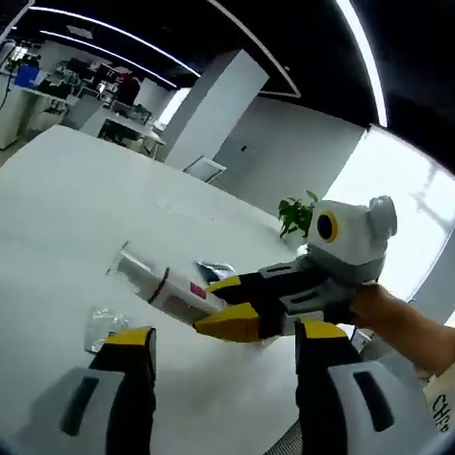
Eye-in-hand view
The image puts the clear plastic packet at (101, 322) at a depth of 18.3 centimeters.
